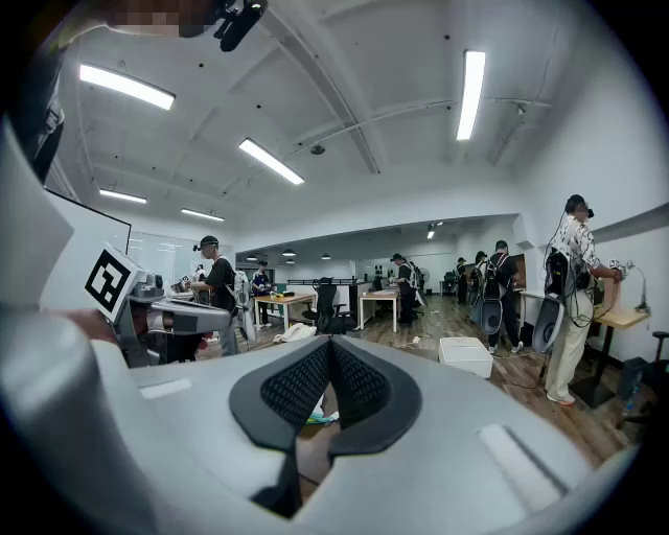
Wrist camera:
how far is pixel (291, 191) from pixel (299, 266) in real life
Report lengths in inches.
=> Around 109.2 in
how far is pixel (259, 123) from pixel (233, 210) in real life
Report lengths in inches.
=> Around 139.5 in
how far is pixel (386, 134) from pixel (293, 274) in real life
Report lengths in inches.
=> Around 203.7 in
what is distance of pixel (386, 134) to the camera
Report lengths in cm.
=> Around 225.7 cm
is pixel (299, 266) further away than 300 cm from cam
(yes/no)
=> Yes
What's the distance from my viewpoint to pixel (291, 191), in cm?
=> Around 424.7 cm
